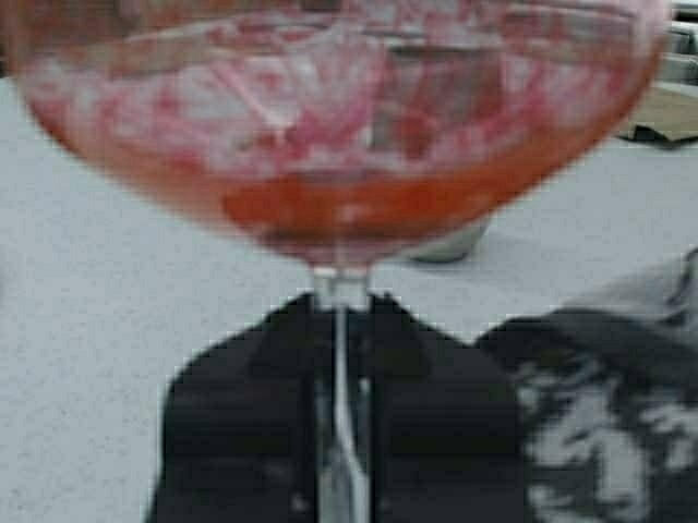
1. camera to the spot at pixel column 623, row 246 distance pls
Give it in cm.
~48 centimetres
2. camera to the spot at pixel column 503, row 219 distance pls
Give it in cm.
~51 centimetres
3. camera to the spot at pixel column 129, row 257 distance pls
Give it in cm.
~43 centimetres
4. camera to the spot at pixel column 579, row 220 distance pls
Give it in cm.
~52 centimetres
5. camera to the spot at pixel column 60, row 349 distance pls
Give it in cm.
~35 centimetres
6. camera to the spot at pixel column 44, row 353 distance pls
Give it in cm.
~34 centimetres
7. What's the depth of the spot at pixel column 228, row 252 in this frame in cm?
~45 centimetres
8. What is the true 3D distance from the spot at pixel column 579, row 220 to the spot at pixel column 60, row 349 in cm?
~36 centimetres
